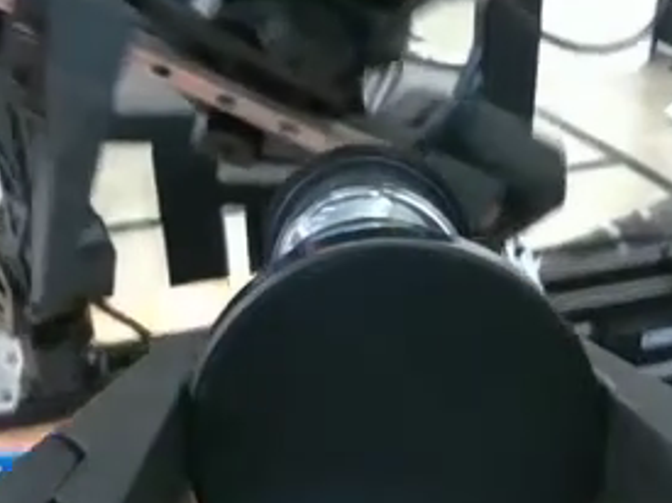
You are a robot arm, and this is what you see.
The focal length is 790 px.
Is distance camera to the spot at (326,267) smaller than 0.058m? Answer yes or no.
no
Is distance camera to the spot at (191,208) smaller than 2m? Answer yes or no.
yes
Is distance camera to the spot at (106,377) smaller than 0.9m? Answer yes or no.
yes
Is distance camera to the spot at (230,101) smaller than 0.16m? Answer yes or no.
no
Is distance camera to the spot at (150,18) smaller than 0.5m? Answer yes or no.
yes
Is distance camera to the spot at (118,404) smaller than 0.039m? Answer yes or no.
no
